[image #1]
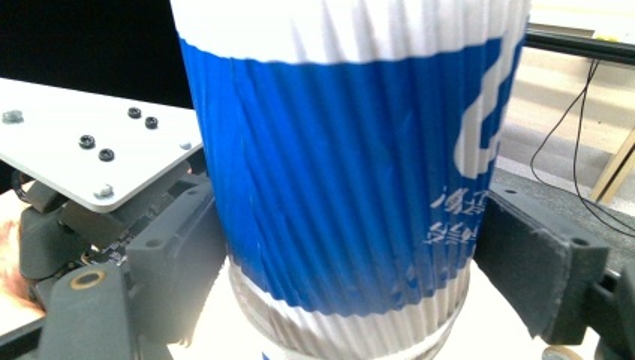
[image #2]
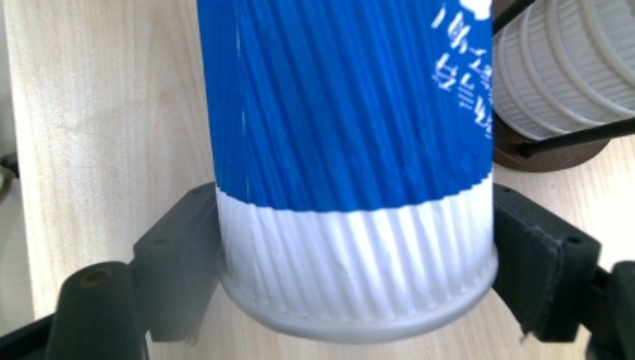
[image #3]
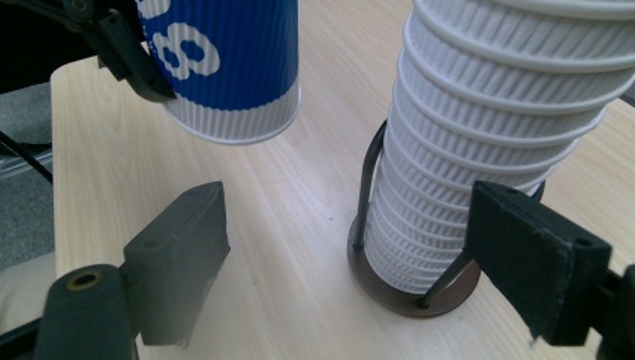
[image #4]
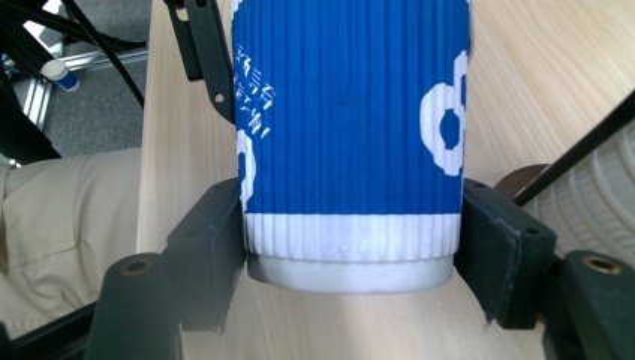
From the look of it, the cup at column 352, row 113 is 3 in from the camera.
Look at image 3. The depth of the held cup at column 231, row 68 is 5 in.
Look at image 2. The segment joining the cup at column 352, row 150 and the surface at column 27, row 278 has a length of 11 in.
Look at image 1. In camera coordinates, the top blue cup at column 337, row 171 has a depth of 2 in.
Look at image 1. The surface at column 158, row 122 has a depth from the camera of 5 in.
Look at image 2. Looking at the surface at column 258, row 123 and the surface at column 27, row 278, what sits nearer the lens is the surface at column 258, row 123.
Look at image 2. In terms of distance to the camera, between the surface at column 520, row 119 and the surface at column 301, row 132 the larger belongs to the surface at column 520, row 119.
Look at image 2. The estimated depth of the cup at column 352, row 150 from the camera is 2 in.
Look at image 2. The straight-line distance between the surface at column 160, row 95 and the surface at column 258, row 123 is 5 in.
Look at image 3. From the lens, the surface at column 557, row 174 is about 12 in away.
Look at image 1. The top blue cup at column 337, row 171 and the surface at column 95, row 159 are 3 in apart.
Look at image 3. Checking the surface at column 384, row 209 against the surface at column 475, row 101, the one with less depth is the surface at column 475, row 101.
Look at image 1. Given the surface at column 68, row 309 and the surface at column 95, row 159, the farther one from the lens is the surface at column 95, row 159.
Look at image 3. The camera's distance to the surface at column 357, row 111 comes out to 15 in.
